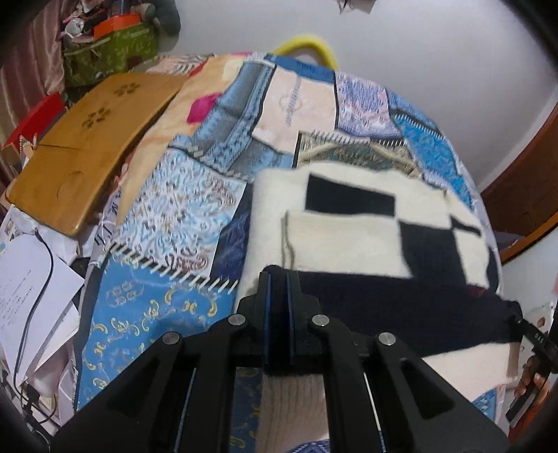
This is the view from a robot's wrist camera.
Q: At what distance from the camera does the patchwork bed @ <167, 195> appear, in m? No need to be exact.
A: 0.21 metres.
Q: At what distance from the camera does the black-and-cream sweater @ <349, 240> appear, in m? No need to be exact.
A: 0.17 metres.
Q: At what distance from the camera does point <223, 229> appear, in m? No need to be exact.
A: 0.22 metres.
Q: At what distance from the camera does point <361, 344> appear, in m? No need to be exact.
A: 0.07 metres.
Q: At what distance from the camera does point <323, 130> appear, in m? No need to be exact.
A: 0.42 metres.
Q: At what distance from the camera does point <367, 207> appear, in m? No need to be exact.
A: 0.20 metres.
